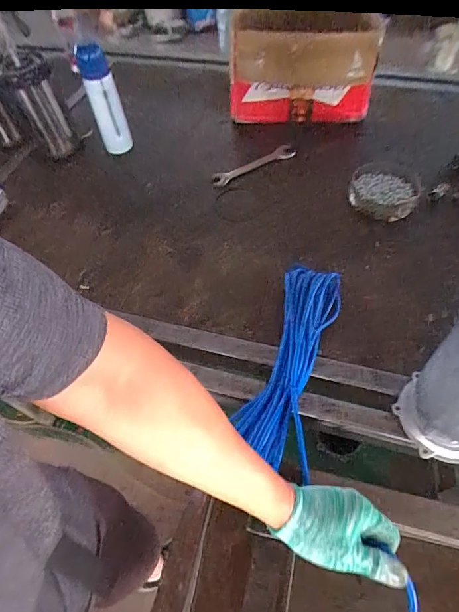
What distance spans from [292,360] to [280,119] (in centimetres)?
68.3

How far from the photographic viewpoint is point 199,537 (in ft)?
1.750

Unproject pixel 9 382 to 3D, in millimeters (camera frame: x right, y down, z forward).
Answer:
(-150, 52, 264)

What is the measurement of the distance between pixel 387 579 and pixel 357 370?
0.294 metres

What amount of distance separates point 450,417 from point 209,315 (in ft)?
1.296

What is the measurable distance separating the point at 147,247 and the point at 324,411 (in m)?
0.517

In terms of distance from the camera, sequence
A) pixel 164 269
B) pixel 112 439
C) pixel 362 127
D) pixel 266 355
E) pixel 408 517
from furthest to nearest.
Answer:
pixel 362 127 → pixel 164 269 → pixel 266 355 → pixel 408 517 → pixel 112 439

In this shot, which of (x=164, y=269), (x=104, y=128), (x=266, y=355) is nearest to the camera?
(x=266, y=355)

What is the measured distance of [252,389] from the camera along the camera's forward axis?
60.2cm

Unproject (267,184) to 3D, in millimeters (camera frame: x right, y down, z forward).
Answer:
(90, -285, 907)

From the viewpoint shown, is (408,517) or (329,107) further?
(329,107)

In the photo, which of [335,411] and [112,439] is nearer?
[112,439]

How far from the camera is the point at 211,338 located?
2.207 ft

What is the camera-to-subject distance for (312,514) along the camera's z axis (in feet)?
1.326

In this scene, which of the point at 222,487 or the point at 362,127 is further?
the point at 362,127

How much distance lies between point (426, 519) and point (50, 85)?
114.2 cm

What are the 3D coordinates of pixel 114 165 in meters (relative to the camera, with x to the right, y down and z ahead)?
(-0.309, -0.377, 1.036)

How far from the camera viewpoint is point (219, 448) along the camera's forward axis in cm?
36.8

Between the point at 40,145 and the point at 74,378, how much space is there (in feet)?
3.081

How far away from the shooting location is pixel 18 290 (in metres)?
0.255

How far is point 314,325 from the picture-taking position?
642mm

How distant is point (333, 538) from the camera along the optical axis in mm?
390

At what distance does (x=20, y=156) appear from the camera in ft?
3.579
